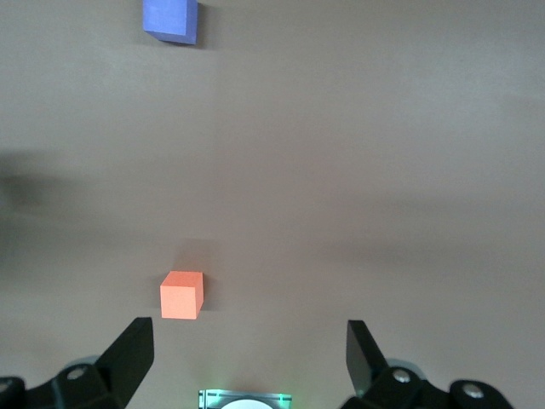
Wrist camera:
lateral and vertical gripper move to the blue block seen at [169, 19]: 13 centimetres to the left / 28 centimetres up
the blue block seen at [169, 19] depth: 45 centimetres
the orange block seen at [182, 293] distance (gripper tips): 43 centimetres
